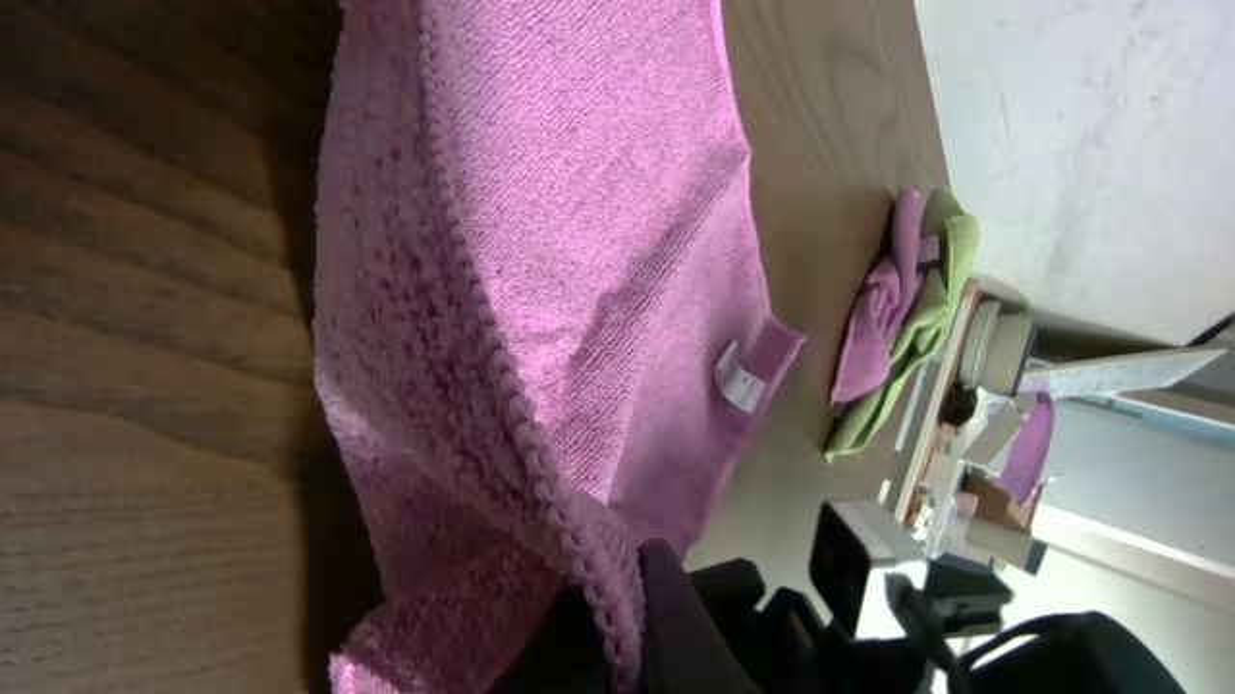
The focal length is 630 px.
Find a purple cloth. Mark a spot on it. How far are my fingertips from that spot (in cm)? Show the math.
Where the fingertips would meet: at (616, 569), depth ≈ 9.5 cm
Purple cloth: at (894, 280), depth ≈ 52.4 cm
Forward = object depth - fingertip depth = 52.4 - 9.5 = 42.9 cm
Right of the fingertips ≈ 22.9 cm
Down from the fingertips ≈ -9.1 cm
Straight-line distance = √(forward² + right² + down²) = √(42.9² + 22.9² + (-9.1)²) = 49.5 cm
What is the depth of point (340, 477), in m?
0.17
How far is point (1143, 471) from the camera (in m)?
2.24
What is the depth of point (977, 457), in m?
1.42
